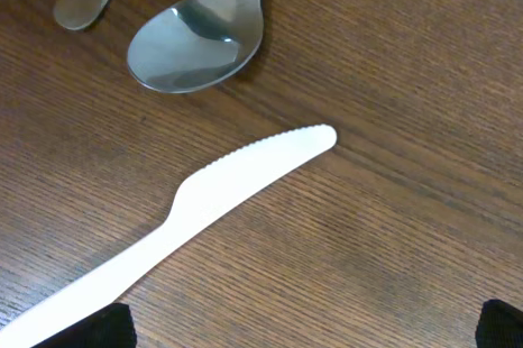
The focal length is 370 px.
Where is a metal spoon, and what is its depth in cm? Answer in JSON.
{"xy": [193, 45], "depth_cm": 15.0}
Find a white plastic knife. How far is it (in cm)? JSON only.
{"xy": [231, 180], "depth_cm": 16.0}
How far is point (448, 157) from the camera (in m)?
0.162
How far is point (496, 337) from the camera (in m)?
0.087
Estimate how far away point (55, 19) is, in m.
0.168
